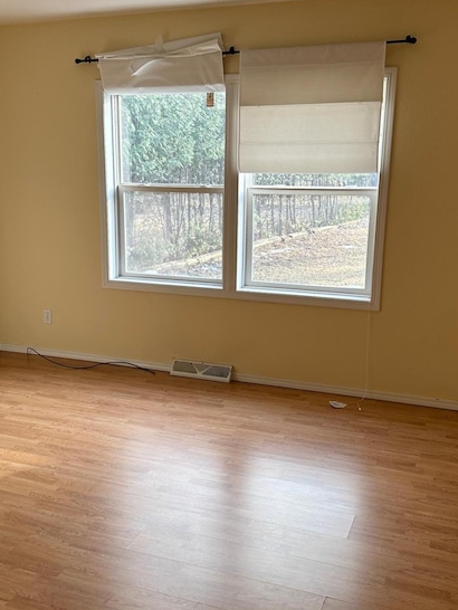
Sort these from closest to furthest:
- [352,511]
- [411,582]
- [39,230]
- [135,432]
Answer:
[411,582] → [352,511] → [135,432] → [39,230]

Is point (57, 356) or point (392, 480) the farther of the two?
point (57, 356)

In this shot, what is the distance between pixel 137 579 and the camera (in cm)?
237

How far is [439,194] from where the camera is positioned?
3942 mm

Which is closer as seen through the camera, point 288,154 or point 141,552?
point 141,552

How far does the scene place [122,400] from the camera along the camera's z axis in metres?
4.23

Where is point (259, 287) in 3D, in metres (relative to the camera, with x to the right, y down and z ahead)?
(0.21, -0.12, 4.52)

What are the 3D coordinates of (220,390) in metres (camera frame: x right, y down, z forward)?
(-0.06, 0.59, 4.45)

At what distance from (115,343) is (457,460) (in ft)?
8.55

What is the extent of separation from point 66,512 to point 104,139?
8.96 feet

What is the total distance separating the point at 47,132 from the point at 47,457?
2.52m

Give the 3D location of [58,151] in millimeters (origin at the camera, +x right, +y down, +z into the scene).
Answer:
(-1244, -1117, 4768)

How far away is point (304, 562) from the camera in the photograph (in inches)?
98.3

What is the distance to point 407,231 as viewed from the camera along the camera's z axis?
4.05 metres

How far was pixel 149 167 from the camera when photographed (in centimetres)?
463

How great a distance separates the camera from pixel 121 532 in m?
2.68

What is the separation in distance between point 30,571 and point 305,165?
2.79 m

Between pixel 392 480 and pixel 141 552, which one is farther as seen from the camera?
pixel 392 480

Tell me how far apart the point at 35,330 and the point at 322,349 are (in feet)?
7.61

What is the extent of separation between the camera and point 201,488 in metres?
3.07

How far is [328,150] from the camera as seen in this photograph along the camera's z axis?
4026mm

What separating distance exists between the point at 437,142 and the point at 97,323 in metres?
2.68

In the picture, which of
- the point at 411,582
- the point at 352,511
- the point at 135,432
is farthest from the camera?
the point at 135,432
